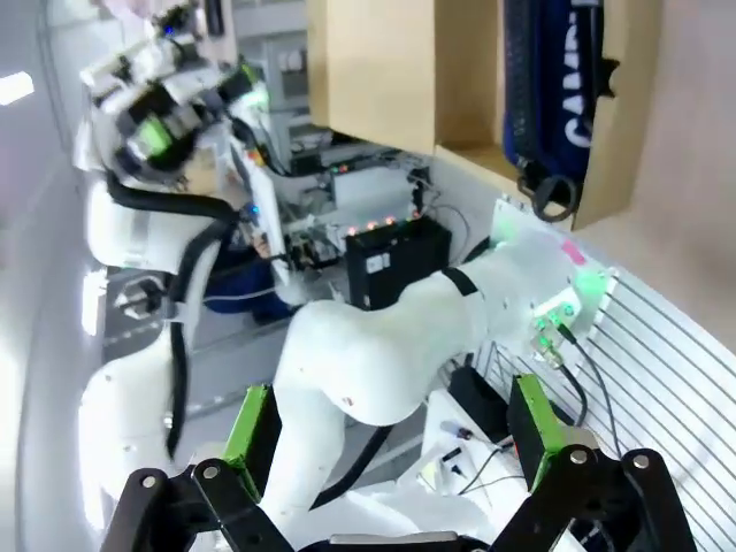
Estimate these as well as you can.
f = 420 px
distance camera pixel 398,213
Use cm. roughly 225.4 centimeters
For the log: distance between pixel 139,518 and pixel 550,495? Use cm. roughly 9.3 centimeters
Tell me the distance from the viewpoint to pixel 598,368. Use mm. roughly 567 millimeters
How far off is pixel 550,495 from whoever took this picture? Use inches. roughly 3.2 inches
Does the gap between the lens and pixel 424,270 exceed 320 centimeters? nope
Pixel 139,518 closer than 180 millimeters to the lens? yep
